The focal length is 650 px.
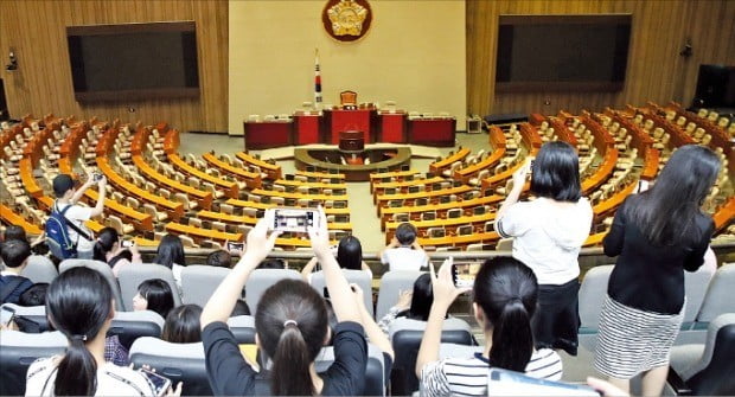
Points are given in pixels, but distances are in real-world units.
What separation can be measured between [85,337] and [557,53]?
61.6 ft

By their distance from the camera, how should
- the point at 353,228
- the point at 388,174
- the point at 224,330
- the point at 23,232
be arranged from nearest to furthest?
1. the point at 224,330
2. the point at 23,232
3. the point at 353,228
4. the point at 388,174

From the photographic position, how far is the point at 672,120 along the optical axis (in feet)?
57.7

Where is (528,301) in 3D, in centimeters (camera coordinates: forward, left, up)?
(202, -50, -32)

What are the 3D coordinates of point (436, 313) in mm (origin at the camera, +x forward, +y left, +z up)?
(2297, -246, -407)

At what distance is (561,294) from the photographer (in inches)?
115

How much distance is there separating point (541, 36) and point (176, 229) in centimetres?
1294

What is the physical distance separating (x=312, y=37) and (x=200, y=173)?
22.8 feet

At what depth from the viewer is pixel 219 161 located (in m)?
15.0

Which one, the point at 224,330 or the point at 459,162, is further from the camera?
the point at 459,162

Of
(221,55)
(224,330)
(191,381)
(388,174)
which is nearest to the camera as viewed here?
(224,330)

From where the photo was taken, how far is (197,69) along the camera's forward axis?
1927 centimetres

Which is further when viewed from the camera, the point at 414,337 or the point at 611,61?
the point at 611,61

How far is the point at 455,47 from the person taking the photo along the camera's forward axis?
19.3m

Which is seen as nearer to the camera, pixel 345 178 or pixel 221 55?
pixel 345 178

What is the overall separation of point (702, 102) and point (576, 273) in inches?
754

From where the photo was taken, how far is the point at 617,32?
1916 centimetres

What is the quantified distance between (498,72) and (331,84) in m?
5.02

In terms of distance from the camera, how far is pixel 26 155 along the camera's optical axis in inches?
571

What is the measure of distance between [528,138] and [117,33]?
1180cm

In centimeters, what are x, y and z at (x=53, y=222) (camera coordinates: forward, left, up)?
(562, 272, -21)

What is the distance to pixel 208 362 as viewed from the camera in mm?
1979

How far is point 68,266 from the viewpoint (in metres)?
4.73
